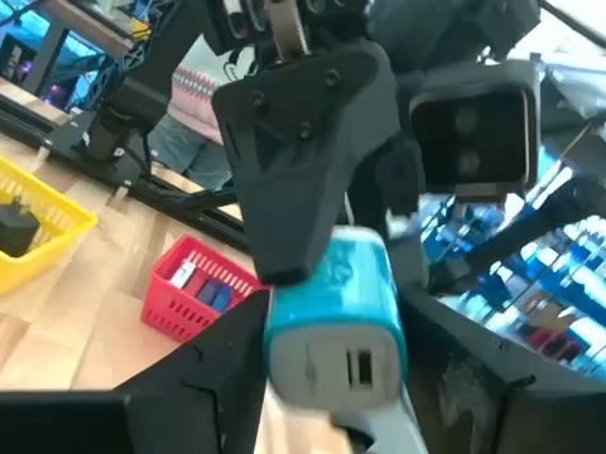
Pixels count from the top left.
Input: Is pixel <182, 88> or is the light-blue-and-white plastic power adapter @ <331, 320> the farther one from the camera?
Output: pixel <182, 88>
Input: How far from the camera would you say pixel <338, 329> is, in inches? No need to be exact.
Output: about 3 in
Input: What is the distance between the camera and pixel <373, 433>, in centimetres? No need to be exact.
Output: about 45 cm
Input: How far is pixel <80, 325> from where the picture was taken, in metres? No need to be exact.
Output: about 0.34 m
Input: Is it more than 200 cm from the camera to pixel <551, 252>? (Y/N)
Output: Y
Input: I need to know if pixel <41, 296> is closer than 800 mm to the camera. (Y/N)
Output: Y
